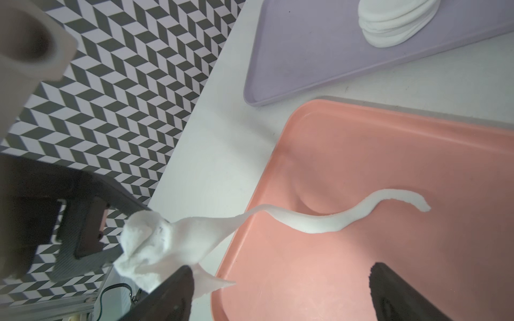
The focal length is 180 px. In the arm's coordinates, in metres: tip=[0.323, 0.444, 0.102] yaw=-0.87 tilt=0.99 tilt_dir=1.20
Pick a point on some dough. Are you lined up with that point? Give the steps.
Dough: at (320, 222)
Spot straight below the gripper: (323, 257)
Error right in the image ~ 0.002 m
Error up in the image ~ 0.027 m
Image right, in the arm's axes = (cos(yaw), sin(yaw)) = (cos(-0.87), sin(-0.87)) = (0.645, -0.764)
Image up, in the arm's axes = (-sin(yaw), cos(yaw)) = (0.764, 0.645)
Move = error right * image right + error up * image up = 0.002 * (0.645, -0.764) + 0.027 * (0.764, 0.645) = (0.022, 0.016) m
Goal = tip + move = (0.323, 0.444) + (0.022, 0.016) = (0.345, 0.460) m
Length of the move = sqrt(0.022**2 + 0.016**2) = 0.027 m
Lined up (within 0.02 m)? 0.027 >= 0.02, so no
